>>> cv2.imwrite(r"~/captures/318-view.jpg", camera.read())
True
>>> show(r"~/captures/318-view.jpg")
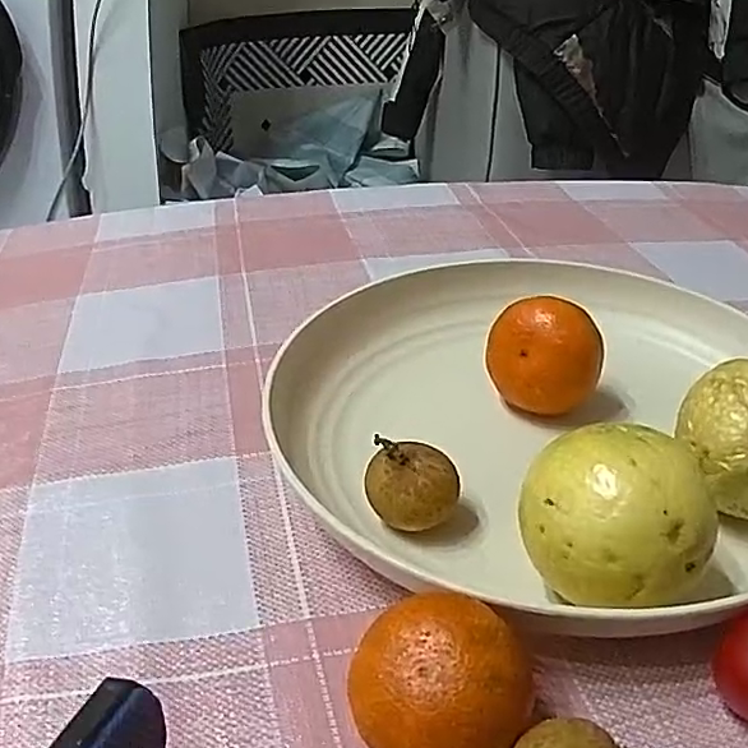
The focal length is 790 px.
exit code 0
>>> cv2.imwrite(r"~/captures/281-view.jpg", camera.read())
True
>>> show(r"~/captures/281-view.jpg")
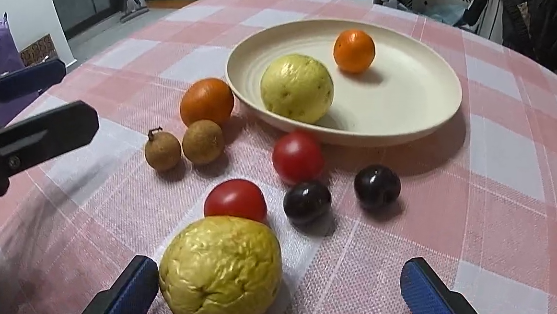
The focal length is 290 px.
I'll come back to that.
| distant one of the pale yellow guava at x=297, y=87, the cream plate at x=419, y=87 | the cream plate |
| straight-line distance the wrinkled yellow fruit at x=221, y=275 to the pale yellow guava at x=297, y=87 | 12.0 cm |
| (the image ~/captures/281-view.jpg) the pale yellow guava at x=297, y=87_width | 4.8 cm |
